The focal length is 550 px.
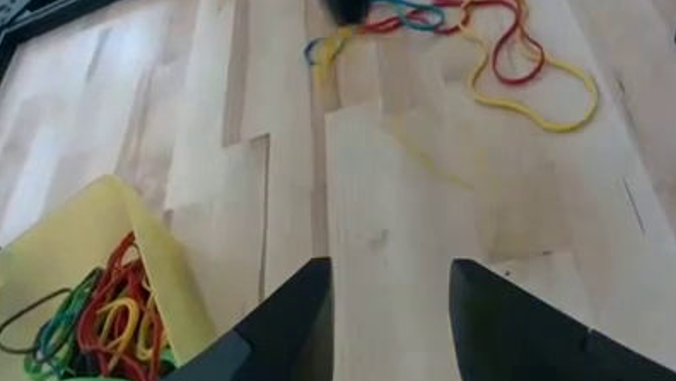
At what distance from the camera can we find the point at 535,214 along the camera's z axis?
0.29 meters

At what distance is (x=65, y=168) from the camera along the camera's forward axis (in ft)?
1.61

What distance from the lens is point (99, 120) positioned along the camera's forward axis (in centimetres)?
51.0

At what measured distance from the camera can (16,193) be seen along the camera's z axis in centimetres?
50.0

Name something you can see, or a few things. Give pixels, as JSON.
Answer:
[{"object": "loose rubber bands", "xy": [487, 11]}]

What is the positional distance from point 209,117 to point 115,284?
16.0cm

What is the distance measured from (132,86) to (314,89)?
0.21m

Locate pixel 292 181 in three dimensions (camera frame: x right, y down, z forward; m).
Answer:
(-0.030, -0.006, 0.374)

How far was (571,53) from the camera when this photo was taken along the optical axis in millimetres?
340

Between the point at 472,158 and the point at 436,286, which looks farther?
the point at 472,158

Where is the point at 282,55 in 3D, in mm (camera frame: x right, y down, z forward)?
(-45, -111, 453)

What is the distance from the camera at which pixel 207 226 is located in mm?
383

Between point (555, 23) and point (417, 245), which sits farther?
point (555, 23)

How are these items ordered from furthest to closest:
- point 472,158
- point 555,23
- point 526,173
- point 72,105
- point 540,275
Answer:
1. point 72,105
2. point 555,23
3. point 472,158
4. point 526,173
5. point 540,275

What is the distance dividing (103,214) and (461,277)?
312mm

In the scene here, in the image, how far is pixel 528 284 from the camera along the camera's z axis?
0.27 metres

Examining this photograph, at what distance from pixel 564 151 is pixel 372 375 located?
0.525 feet

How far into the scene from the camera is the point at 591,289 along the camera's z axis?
0.26 meters
